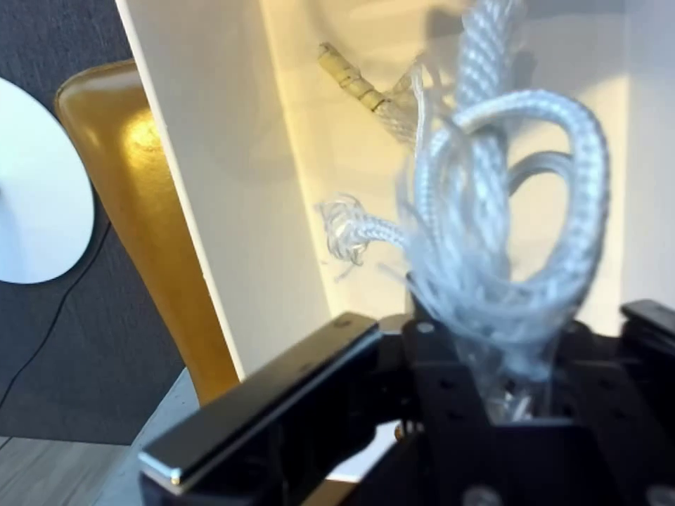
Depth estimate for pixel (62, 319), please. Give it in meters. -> Roughly 1.645 meters
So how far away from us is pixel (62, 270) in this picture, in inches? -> Roughly 61.8 inches
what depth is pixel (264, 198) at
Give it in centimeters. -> Roughly 43.1 centimeters
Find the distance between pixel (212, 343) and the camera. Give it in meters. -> Roughly 0.574 meters
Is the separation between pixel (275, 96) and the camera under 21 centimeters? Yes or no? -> No
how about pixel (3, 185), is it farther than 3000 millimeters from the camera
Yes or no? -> No
